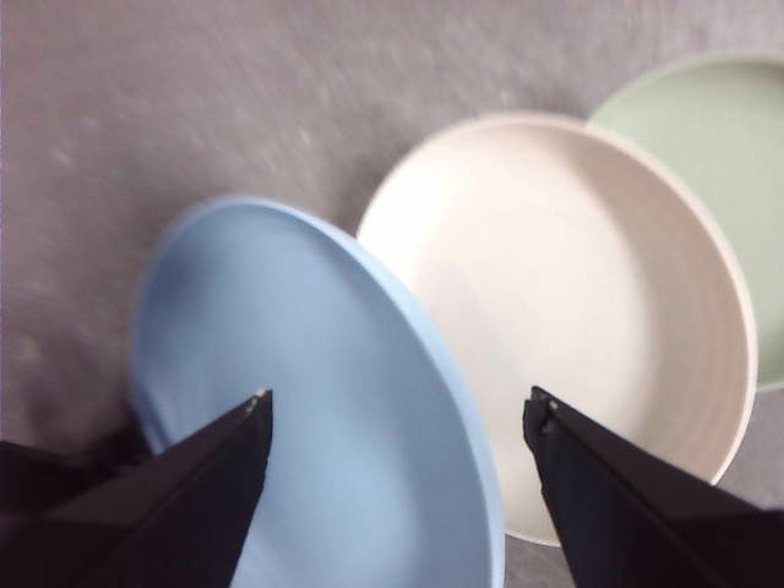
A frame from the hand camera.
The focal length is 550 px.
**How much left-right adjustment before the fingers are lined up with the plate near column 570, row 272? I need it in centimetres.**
right 7.9

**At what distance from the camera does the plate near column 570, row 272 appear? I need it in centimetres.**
26.0

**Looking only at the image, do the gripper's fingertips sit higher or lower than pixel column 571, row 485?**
higher

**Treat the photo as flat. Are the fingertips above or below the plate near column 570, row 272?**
below

